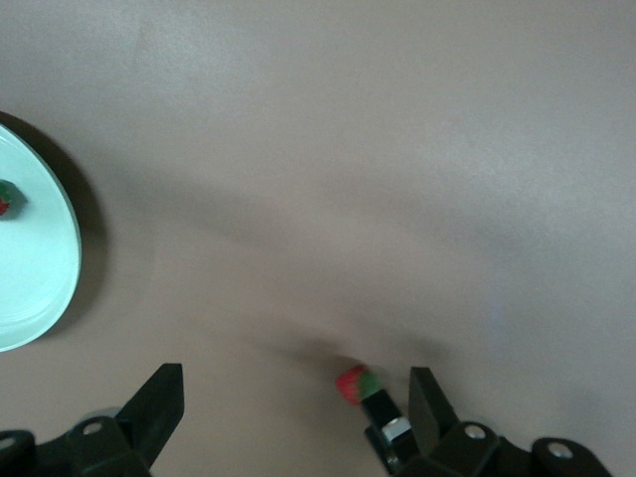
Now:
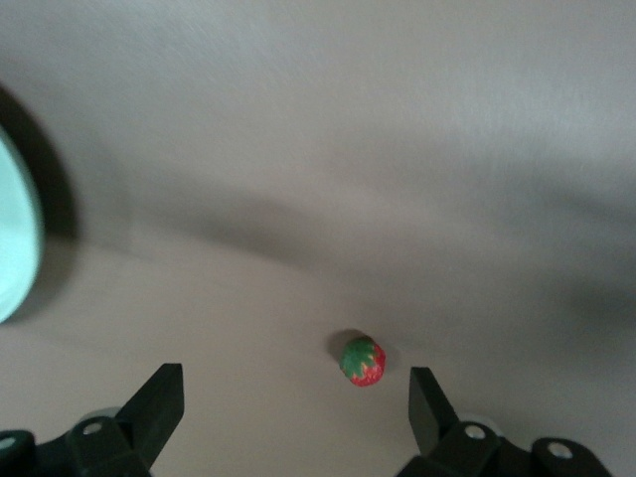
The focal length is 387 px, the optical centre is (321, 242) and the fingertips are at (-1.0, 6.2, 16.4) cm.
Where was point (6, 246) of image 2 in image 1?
[48, 258]
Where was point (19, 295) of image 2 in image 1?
[67, 299]
